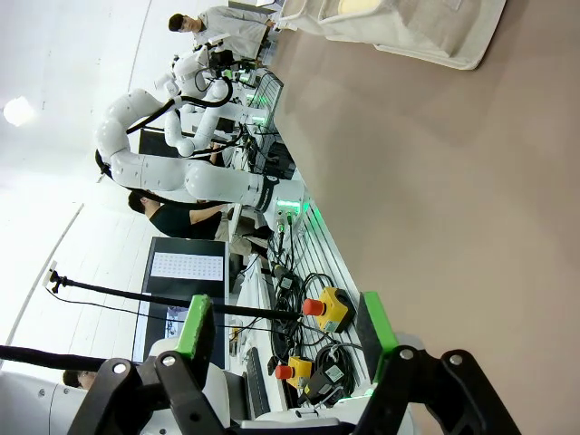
Q: Answer this for the image: point (399, 140) closer to the camera than point (189, 362)?
A: no
Q: Answer this for the image: point (54, 213) closer to the camera than point (319, 94)?
A: no
Q: Answer this for the image: point (440, 250) closer to the camera than point (72, 251)?
A: yes
Q: Quick sanity check: point (318, 282) more than 0.5 meters out from the camera?
A: yes
